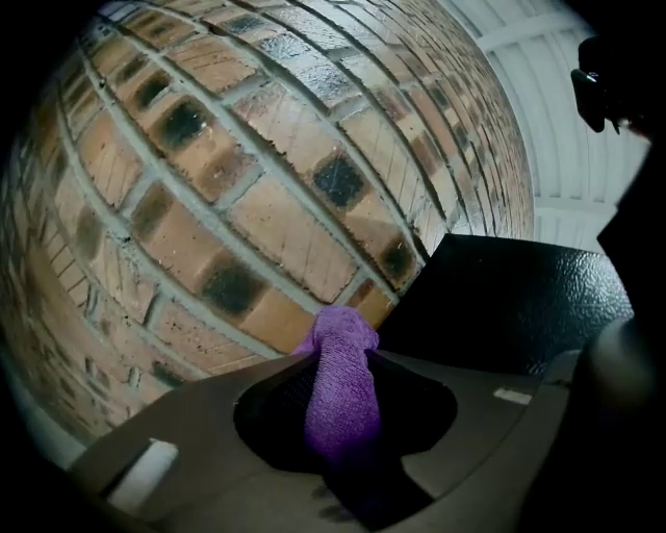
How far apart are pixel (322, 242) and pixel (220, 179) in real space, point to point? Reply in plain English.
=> About 8.9 centimeters, straight-line.
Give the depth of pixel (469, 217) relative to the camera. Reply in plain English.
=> 21.2 centimeters or so.
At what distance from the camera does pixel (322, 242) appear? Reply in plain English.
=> Approximately 12.5 centimeters.
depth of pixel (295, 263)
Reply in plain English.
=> About 12.0 centimeters from the camera.
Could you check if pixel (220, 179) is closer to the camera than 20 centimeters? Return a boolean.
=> True
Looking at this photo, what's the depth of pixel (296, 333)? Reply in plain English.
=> Pixel (296, 333) sits about 13.3 centimeters away.
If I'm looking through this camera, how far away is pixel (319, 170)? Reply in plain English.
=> 11.1 centimeters, roughly.
